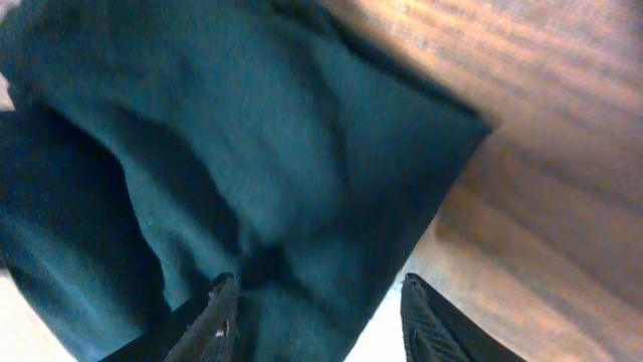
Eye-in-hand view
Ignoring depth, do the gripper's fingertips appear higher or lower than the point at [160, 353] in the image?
Higher
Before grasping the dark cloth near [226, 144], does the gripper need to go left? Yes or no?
Yes
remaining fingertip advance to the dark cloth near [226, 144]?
6.1 cm
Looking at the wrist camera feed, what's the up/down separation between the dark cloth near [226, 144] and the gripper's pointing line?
Up by 2.7 cm
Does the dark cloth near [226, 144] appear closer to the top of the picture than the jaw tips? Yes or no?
Yes
